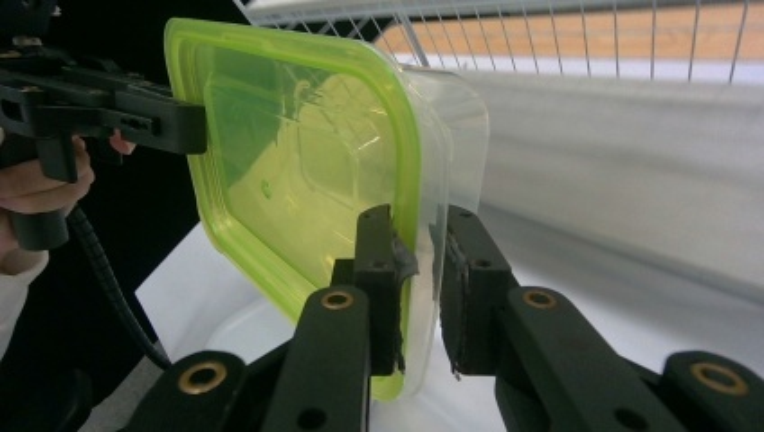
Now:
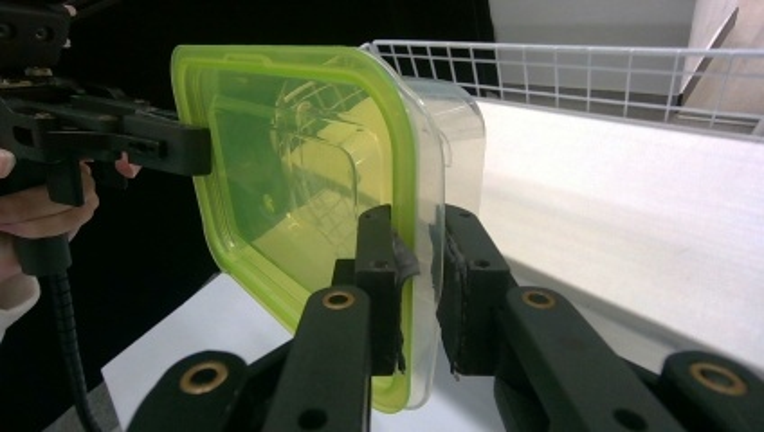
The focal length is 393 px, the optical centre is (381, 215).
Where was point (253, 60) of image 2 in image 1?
moved
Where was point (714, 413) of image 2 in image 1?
on the gripper
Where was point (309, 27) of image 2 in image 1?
out of view
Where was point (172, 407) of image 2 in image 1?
on the gripper
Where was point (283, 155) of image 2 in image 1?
moved
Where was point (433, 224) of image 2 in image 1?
moved
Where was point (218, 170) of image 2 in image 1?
moved
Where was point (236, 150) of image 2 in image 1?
moved
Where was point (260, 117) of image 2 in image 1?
moved
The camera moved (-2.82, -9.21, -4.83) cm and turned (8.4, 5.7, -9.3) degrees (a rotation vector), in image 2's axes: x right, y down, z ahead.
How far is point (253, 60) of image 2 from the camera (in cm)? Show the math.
In image 1: it moved, so can't triangulate
Estimated depth: about 13.8 cm
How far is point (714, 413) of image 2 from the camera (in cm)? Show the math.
In image 1: it moves with the camera, so can't triangulate
Estimated depth: about 4.7 cm
